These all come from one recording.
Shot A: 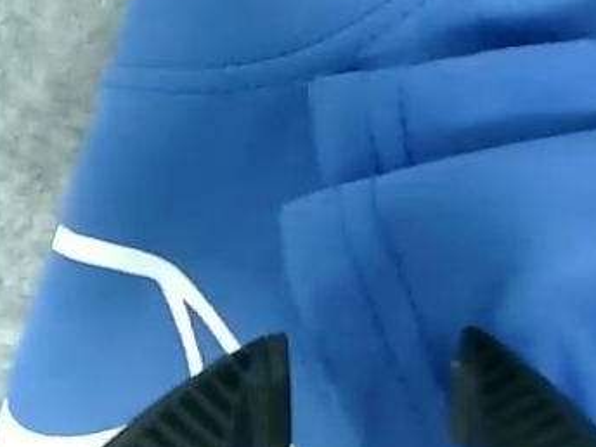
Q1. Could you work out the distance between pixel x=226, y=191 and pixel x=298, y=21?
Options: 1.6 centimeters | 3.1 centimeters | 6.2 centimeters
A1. 3.1 centimeters

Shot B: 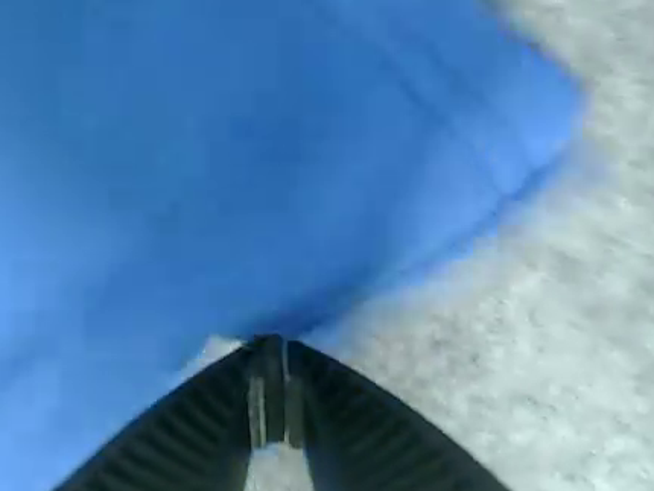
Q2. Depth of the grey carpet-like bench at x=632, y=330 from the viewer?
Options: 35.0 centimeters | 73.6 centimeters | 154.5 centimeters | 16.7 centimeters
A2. 16.7 centimeters

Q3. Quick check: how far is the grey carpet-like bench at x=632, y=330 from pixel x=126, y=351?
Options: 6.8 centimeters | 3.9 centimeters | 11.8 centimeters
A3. 11.8 centimeters

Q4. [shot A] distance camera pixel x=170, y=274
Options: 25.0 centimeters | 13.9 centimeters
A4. 13.9 centimeters

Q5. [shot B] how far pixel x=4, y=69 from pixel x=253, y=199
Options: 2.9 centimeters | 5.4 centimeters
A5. 5.4 centimeters

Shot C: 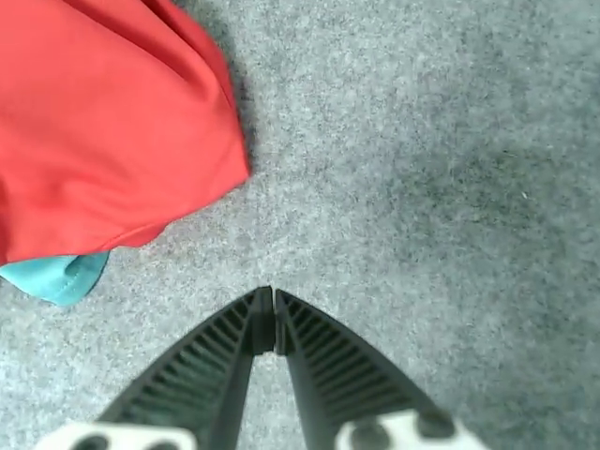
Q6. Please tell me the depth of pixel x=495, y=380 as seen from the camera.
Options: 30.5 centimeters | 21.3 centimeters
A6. 21.3 centimeters

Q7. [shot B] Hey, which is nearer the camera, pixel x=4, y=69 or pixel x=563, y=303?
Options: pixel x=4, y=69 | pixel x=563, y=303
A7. pixel x=4, y=69

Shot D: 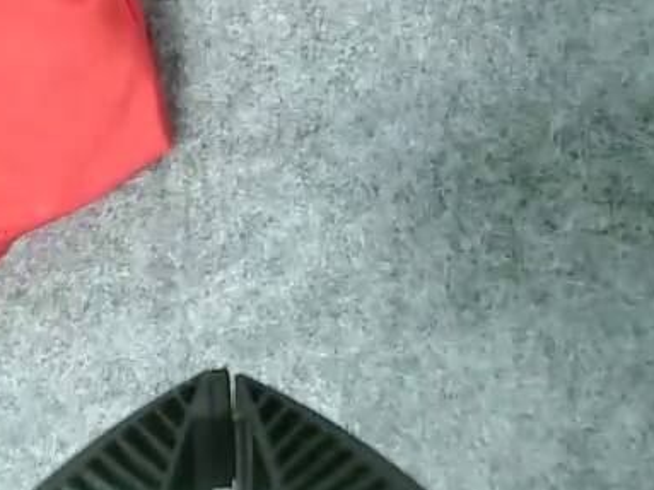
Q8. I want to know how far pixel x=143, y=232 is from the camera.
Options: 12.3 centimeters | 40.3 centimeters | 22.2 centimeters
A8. 22.2 centimeters

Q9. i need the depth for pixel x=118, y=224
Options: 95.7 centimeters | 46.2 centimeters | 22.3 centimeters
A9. 22.3 centimeters

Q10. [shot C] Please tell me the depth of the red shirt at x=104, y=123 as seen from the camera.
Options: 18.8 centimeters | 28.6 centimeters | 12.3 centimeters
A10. 18.8 centimeters

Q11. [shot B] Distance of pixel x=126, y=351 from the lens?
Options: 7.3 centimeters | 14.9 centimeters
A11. 14.9 centimeters

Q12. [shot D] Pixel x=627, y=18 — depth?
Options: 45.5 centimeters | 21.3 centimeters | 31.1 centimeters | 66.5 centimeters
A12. 21.3 centimeters

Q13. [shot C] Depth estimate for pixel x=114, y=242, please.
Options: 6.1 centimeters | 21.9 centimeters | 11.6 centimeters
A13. 21.9 centimeters

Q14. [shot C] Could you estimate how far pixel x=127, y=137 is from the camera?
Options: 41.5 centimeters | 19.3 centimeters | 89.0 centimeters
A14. 19.3 centimeters

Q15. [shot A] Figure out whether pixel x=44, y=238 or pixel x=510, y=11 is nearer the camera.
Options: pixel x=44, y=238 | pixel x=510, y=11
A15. pixel x=510, y=11

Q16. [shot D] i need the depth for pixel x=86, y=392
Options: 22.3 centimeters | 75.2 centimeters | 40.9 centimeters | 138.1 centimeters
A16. 22.3 centimeters

